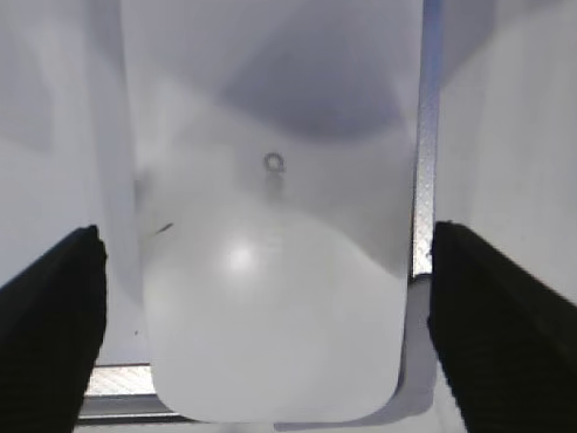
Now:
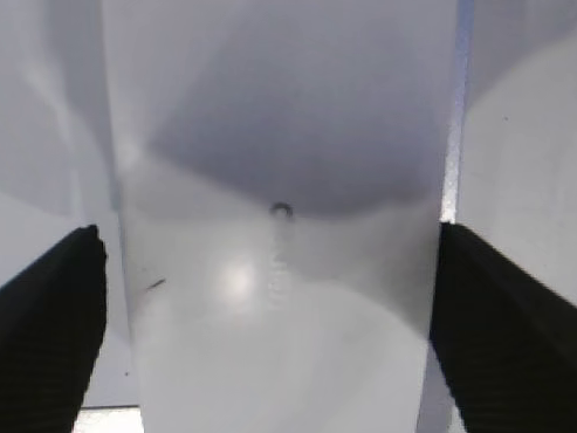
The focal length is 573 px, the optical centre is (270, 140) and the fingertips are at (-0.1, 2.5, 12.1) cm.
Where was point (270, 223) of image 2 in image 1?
[264, 173]
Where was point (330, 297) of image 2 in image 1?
[318, 243]
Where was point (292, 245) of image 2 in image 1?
[283, 193]
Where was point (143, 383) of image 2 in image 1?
[153, 333]
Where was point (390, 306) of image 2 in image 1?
[371, 251]
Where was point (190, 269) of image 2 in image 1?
[194, 216]
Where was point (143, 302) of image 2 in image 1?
[153, 246]
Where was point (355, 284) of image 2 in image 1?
[340, 227]
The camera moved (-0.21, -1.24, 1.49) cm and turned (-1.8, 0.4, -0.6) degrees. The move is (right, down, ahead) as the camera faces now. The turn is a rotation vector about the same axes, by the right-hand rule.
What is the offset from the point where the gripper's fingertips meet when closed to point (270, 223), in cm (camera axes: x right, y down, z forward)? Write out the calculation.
Match in image 1: (264, 173)
Lens distortion: small
Corrected for the turn = (264, 173) rotated by (1.8, -0.4, 0.6) degrees = (260, 155)
Shift in y = 155 - 223 = -68 px
Pixels from centre = 155 - 140 = 15 px
Depth = (focal length × move down - pixels from centre × move ahead) / shift = (573 × (-1.24) - 15 × 1.49) / (-68) = (-710.52 - 22.35) / (-68) = -732.87 / (-68) = 10.8 cm
Right of the camera = (x - centre x) × depth / focal length = (270 - 270) × 10.8 / 573 = 0.0 cm
Down from the camera = (y - centre y) × depth / focal length = (223 - 140) × 10.8 / 573 = 1.6 cm
From the fingertips = (right, down, depth) - fingertips = (0.0, 1.6, 10.8) - (-0.1, 2.5, 12.1) = (0.1, -0.9, -1.3) cm
Would the fingertips close on that exact spot? maybe
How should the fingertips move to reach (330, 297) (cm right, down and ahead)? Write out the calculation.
Match in image 1: (318, 243)
Lens distortion: small
Corrected for the turn = (318, 243) rotated by (1.8, -0.4, 0.6) degrees = (313, 225)
Shift in y = 225 - 297 = -72 px
Pixels from centre = 225 - 140 = 85 px
Depth = (focal length × move down - pixels from centre × move ahead) / shift = (573 × (-1.24) - 85 × 1.49) / (-72) = (-710.52 - 126.65) / (-72) = -837.17 / (-72) = 11.6 cm
Right of the camera = (x - centre x) × depth / focal length = (330 - 270) × 11.6 / 573 = 1.2 cm
Down from the camera = (y - centre y) × depth / focal length = (297 - 140) × 11.6 / 573 = 3.2 cm
From the fingertips = (right, down, depth) - fingertips = (1.2, 3.2, 11.6) - (-0.1, 2.5, 12.1) = (1.3, 0.7, -0.5) cm
Would the fingertips close on that exact spot? yes
